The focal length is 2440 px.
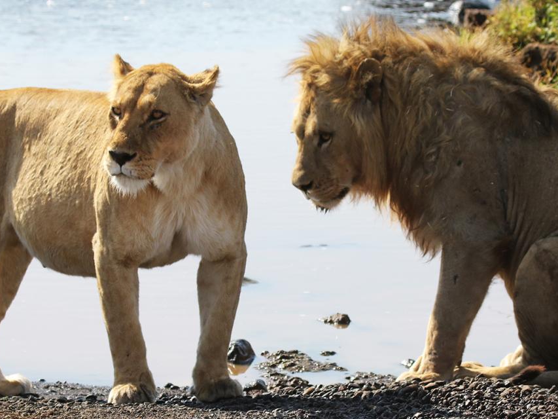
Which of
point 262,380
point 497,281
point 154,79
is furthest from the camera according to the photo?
point 497,281

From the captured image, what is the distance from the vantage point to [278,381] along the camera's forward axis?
1312cm

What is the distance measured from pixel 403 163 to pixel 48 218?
1.68 meters

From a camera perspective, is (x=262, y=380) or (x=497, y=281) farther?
(x=497, y=281)

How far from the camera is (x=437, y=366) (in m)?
11.2

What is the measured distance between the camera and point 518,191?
36.7 ft

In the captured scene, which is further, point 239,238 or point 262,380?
point 262,380

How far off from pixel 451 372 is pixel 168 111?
79.7 inches

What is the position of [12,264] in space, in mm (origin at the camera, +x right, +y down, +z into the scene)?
(-1355, 277, 12366)

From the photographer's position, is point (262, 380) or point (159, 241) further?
point (262, 380)

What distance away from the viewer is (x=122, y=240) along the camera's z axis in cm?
1031

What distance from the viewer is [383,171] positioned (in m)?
11.6

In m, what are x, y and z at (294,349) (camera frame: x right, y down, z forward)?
(0.09, 0.82, 14.28)

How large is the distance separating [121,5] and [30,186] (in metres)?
37.7

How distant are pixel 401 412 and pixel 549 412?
64 cm

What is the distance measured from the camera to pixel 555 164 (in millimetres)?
11188

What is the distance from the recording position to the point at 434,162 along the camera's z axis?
11.1 metres

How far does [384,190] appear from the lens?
462 inches

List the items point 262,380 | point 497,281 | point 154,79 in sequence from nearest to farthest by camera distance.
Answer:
point 154,79 → point 262,380 → point 497,281

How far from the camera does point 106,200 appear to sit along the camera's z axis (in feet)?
34.2

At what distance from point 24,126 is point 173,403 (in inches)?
71.0

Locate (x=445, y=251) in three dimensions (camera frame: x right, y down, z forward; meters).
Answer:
(0.76, 0.19, 11.07)

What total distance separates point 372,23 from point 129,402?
2.53 m
